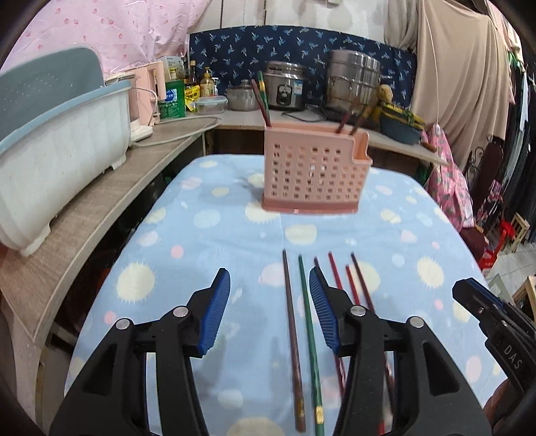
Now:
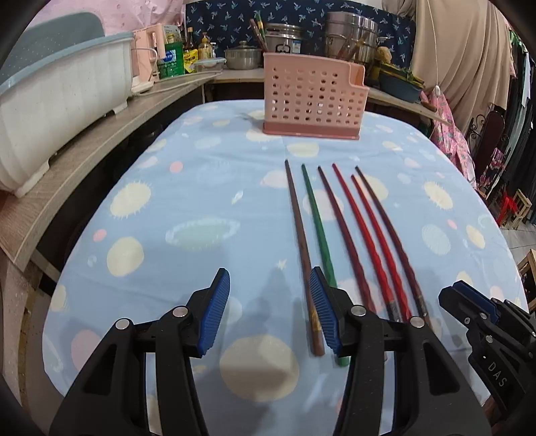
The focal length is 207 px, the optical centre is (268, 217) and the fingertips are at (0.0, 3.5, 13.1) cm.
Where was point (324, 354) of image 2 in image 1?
[305, 430]
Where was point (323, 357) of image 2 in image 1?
[305, 432]
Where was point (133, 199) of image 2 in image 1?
[138, 283]
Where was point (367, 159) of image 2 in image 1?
[364, 241]
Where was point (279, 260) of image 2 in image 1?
[273, 362]
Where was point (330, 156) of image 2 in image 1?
[327, 241]
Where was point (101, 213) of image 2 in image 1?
[107, 292]
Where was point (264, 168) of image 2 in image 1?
[262, 260]
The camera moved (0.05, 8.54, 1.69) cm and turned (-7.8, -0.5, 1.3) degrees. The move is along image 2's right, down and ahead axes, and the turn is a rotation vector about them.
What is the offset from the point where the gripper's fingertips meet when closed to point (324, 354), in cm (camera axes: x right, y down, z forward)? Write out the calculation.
Same point in image 1: (305, 430)
Lens distortion: too large to triangulate
Estimated depth ≈ 12.0 cm
Right of the camera ≈ 4.0 cm
Down from the camera ≈ 9.8 cm
From the fingertips = (right, down, depth) - fingertips = (4.0, 9.8, 12.0) - (0.0, 3.5, 13.1) = (4.0, 6.3, -1.1) cm
If I closed now, would that point be between the fingertips? no
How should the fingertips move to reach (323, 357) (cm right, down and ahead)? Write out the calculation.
Same point in image 1: (305, 432)
Lens distortion: too large to triangulate
Estimated depth ≈ 11.8 cm
Right of the camera ≈ 3.9 cm
Down from the camera ≈ 9.9 cm
From the fingertips = (right, down, depth) - fingertips = (3.9, 9.9, 11.8) - (0.0, 3.5, 13.1) = (3.9, 6.4, -1.3) cm
If I closed now, would that point be between the fingertips? no
